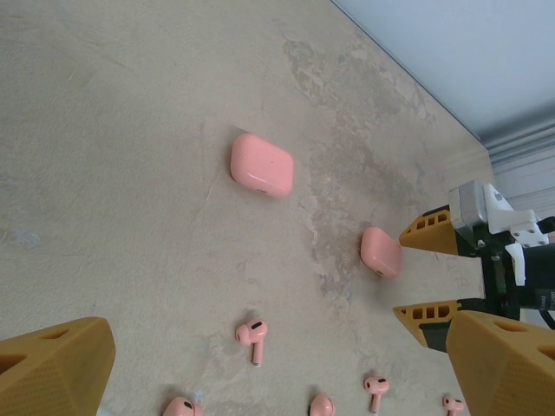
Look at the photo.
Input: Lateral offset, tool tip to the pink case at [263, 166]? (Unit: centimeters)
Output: left 1.1
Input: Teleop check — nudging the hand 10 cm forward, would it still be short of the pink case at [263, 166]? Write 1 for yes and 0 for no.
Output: 1
